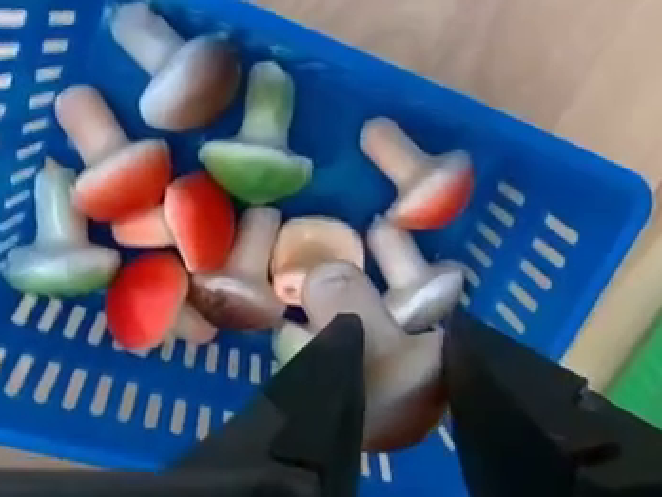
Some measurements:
camera to the surface at (x=272, y=303) distance pls
Round it. Tell me briefly. Close to 7 inches.
Estimate the distance between the camera and the surface at (x=206, y=248). Round it. Tell me briefly. Roughly 6 inches.
Is the surface at (x=349, y=244) nearer to the camera than the surface at (x=487, y=400), or the other way round? Answer in a sentence. I'd say the surface at (x=487, y=400).
What is the depth value of the surface at (x=394, y=117)? Round it. Tell me briefly. Somewhere near 7 inches.
How far are the surface at (x=487, y=400) and the surface at (x=394, y=117) from each other? Round it. Tell me briefly. Roughly 5 inches.
What distance is the surface at (x=609, y=145) from the camera at? Round it. Answer in a sentence. It's 8 inches away.
